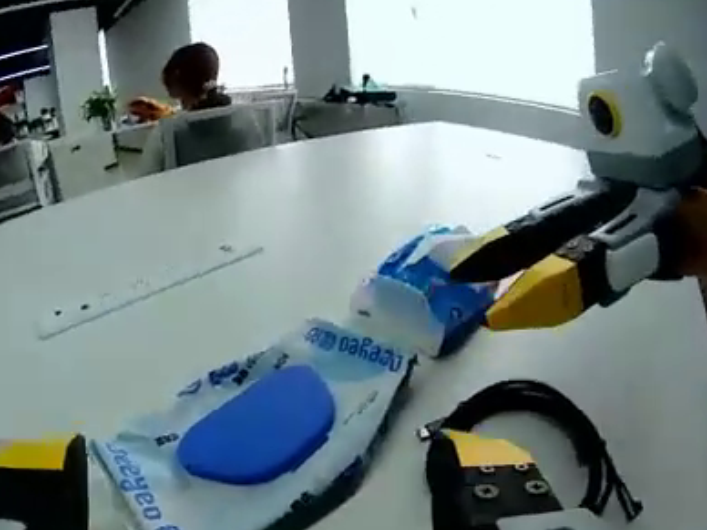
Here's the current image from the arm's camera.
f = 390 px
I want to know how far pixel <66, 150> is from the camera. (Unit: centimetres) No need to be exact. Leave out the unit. 239
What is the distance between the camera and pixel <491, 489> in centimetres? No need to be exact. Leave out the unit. 8
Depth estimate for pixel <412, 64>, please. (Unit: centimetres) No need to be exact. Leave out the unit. 242
